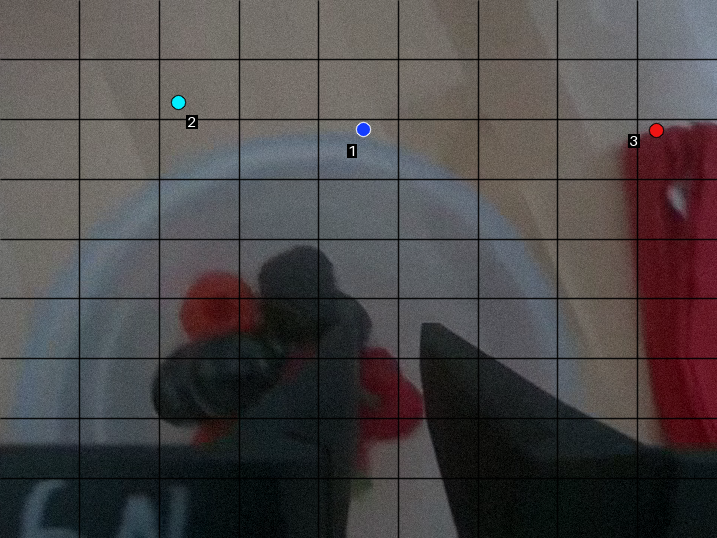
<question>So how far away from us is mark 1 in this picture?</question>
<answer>19.8 cm</answer>
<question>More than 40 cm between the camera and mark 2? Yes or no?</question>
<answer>no</answer>
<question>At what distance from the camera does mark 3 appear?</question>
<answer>21.9 cm</answer>
